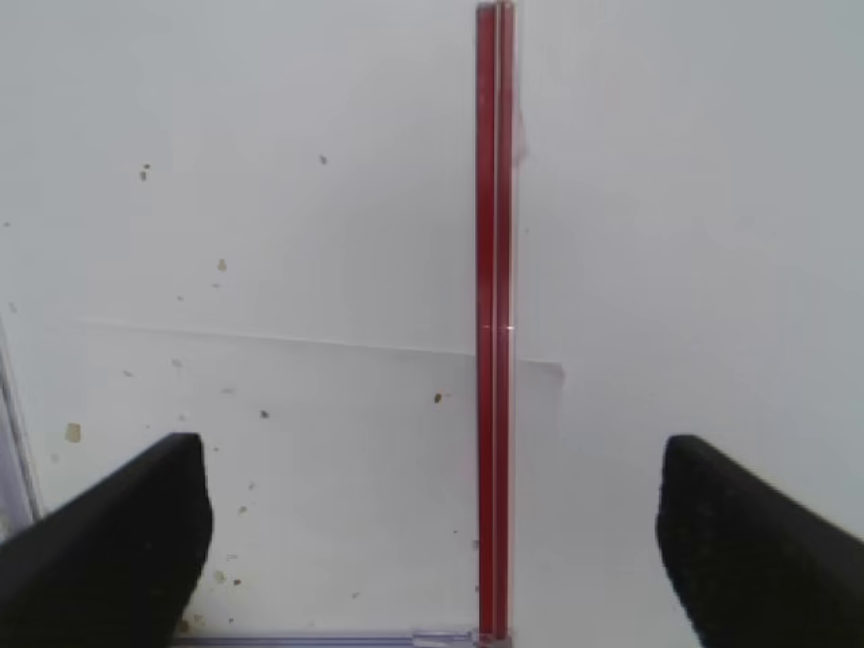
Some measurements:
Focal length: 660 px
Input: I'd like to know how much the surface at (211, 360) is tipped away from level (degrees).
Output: About 0°.
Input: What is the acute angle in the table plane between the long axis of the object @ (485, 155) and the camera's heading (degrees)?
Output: About 5°.
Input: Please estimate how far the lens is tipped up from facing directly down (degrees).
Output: About 19°.
